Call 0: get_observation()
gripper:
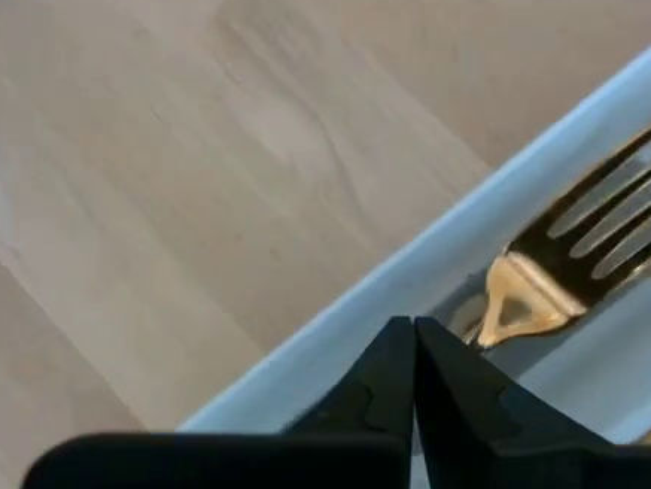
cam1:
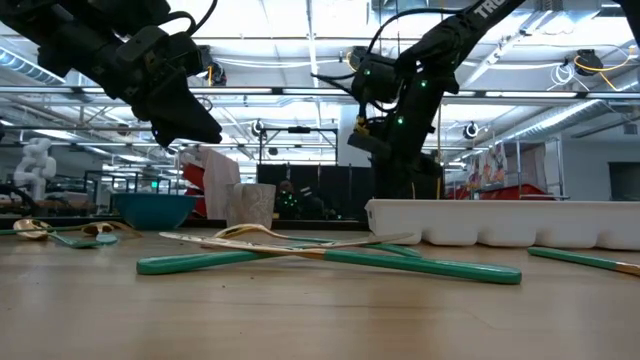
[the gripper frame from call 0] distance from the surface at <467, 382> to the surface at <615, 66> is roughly 13.0 centimetres
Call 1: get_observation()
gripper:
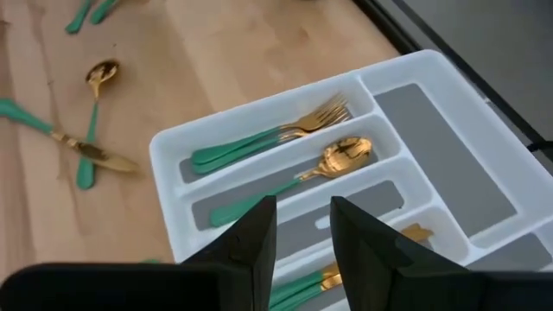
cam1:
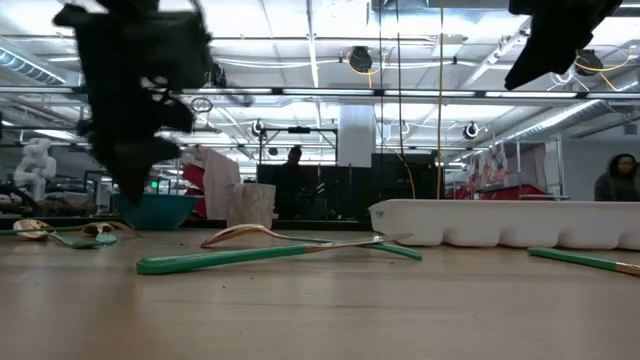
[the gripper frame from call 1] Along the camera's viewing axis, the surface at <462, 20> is 172.9 centimetres out.
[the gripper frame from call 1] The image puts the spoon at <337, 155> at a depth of 32.6 centimetres.
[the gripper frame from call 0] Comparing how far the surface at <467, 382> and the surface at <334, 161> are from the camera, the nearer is the surface at <467, 382>.
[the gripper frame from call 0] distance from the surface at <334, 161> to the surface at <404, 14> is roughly 5.6 centimetres
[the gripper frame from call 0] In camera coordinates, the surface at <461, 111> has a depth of 15.5 centimetres.
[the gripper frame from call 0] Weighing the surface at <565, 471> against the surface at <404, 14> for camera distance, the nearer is the surface at <565, 471>.
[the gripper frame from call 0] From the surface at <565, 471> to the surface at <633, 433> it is 11.4 centimetres.
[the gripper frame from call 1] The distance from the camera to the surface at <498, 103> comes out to 144.2 centimetres.
